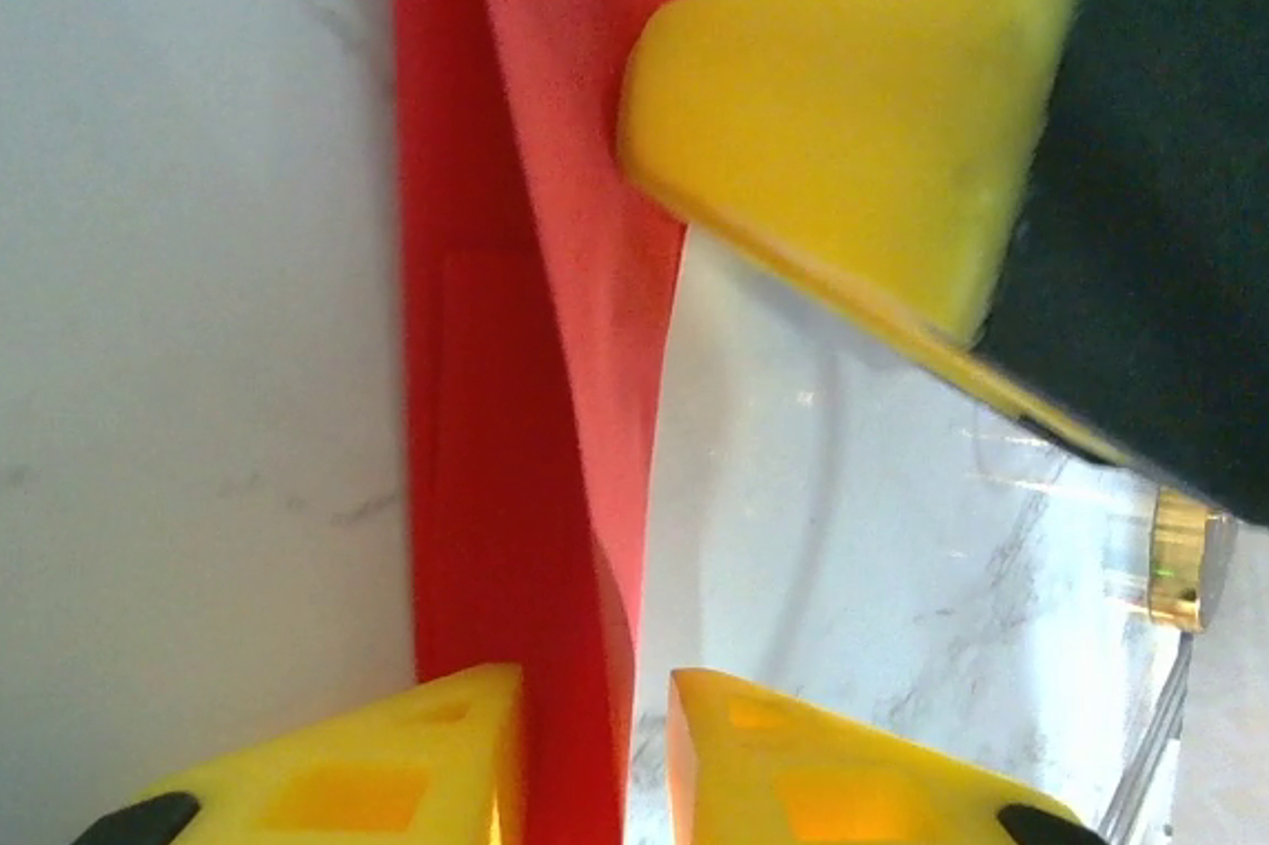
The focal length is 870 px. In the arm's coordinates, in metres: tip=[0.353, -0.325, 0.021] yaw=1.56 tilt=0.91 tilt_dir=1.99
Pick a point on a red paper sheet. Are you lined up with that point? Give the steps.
Red paper sheet: pixel (540, 267)
Going straight down, the gripper lands at: (573, 702)
Gap right in the picture ≈ -0.002 m
Gap up in the picture ≈ 0.047 m
Picture right, in the arm's axes = (cos(yaw), sin(yaw)) = (cos(1.56), sin(1.56)) = (0.011, 1.000)
Picture up, in the arm's axes = (-sin(yaw), cos(yaw)) = (-1.000, 0.011)
Move = gap right * picture right + gap up * picture up = -0.002 * (0.011, 1.000) + 0.047 * (-1.000, 0.011) = (-0.047, -0.001) m
New position = tip + move = (0.353, -0.325) + (-0.047, -0.001) = (0.306, -0.326) m
Distance to move = sqrt((-0.047)^2 + (-0.001)^2) = 0.047 m
Lined up (within 0.02 m)? 0.047 >= 0.02, so no
